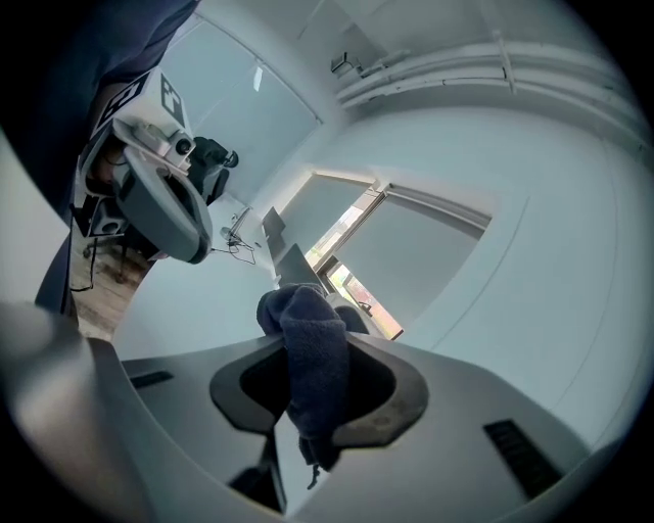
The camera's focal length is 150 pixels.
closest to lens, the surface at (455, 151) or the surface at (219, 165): The surface at (455, 151).
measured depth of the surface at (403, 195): 888 millimetres.
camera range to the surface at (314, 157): 1886 millimetres.
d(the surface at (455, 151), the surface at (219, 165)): 1883 millimetres.
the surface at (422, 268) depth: 654 millimetres.
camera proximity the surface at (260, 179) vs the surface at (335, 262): The surface at (335, 262).
